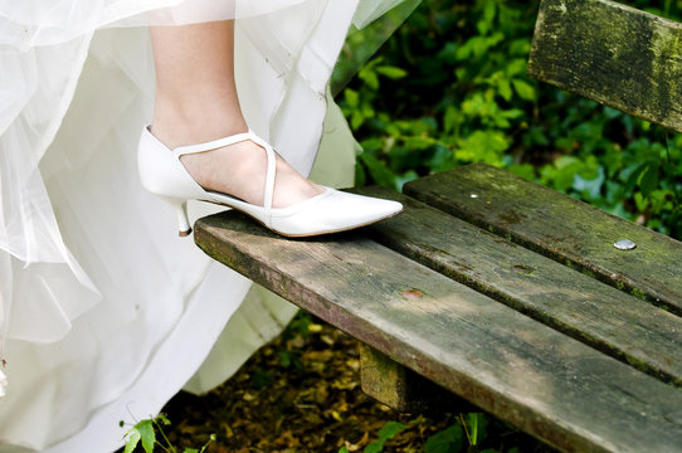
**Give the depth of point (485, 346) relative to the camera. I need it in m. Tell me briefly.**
Depth: 1.17 metres.

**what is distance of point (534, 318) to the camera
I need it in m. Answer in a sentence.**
That's 1.24 metres.

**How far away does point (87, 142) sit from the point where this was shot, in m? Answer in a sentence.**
It's roughly 1.56 metres from the lens.

